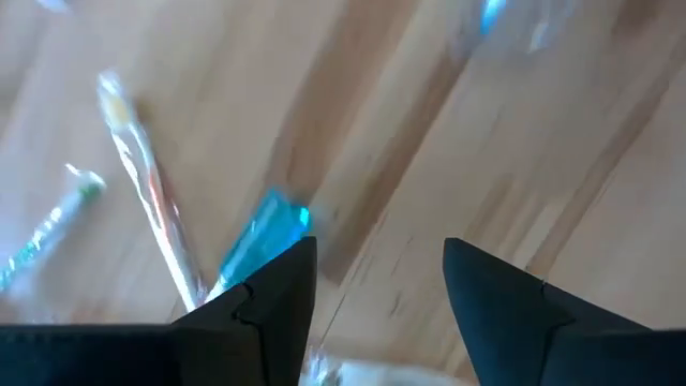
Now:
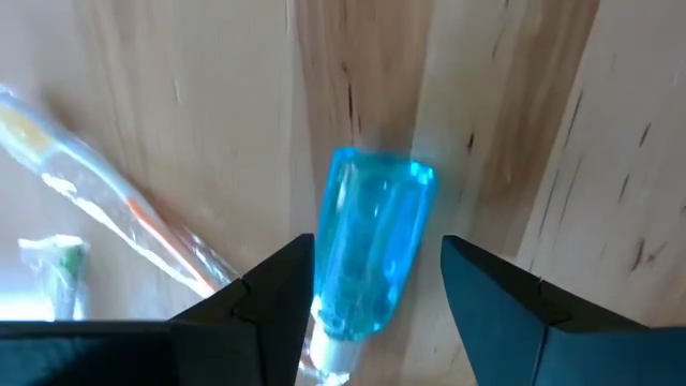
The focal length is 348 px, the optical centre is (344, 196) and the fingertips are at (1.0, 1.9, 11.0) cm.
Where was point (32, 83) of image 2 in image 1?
[136, 88]
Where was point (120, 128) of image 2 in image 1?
[170, 133]
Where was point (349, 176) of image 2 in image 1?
[272, 207]
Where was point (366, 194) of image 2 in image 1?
[275, 218]
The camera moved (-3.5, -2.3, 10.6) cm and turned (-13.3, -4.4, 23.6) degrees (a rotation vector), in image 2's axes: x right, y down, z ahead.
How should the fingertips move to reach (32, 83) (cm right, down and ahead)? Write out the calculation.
Same point in image 1: (136, 88)
Lens distortion: small
Without the rotation = (136, 88) rotated by (13.3, 4.4, -23.6) degrees = (115, 95)
Parallax in x = 115 - 32 = 83 px
Pixels from centre = 115 - 344 = -229 px
Depth = (focal length × move right - pixels from centre × move ahead) / parallax = (348 × (-3.5) - (-229) × 10.6) / 83 = (-1218 - (-2427.4)) / 83 = 1209.4 / 83 = 14.6 cm
Right of the camera ≈ -13.3 cm
Down from the camera ≈ -4.8 cm
From the fingertips = (right, down, depth) - fingertips = (-13.3, -4.8, 14.6) - (1.0, 1.9, 11.0) = (-14.3, -6.7, 3.6) cm
Between the fingers? no
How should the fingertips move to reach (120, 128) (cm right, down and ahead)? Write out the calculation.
Same point in image 1: (170, 133)
Lens distortion: small
Without the rotation = (170, 133) rotated by (13.3, 4.4, -23.6) degrees = (168, 124)
Parallax in x = 168 - 120 = 48 px
Pixels from centre = 168 - 344 = -176 px
Depth = (focal length × move right - pixels from centre × move ahead) / parallax = (348 × (-3.5) - (-176) × 10.6) / 48 = (-1218 - (-1865.6)) / 48 = 647.6 / 48 = 13.5 cm
Right of the camera = (x - centre x) × depth / focal length = (120 - 344) × 13.5 / 348 = -8.7 cm
Down from the camera = (y - centre y) × depth / focal length = (128 - 196) × 13.5 / 348 = -2.6 cm
From the fingertips = (right, down, depth) - fingertips = (-8.7, -2.6, 13.5) - (1.0, 1.9, 11.0) = (-9.7, -4.5, 2.5) cm
Between the fingers? no
